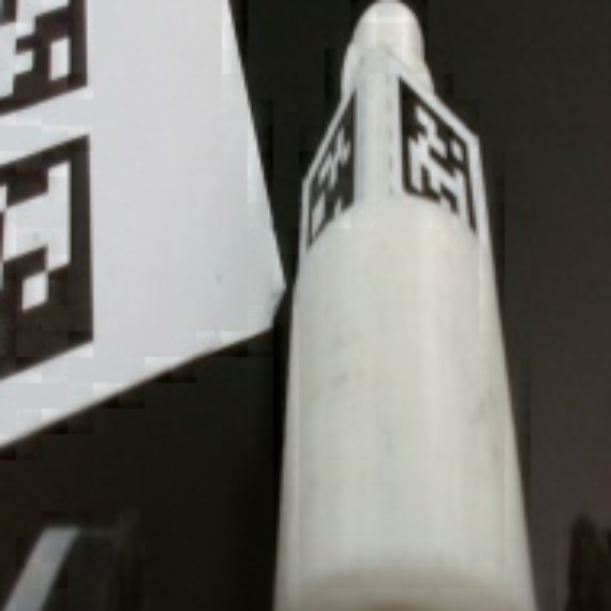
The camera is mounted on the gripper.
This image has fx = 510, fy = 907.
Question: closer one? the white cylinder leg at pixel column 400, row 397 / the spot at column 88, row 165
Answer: The white cylinder leg at pixel column 400, row 397

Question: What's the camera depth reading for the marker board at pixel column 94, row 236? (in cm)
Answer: 14.8cm

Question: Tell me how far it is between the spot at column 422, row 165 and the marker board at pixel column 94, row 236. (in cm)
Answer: 9.6cm

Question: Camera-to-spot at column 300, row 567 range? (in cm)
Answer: 7.4cm

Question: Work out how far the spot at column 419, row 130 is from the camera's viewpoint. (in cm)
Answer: 10.3cm

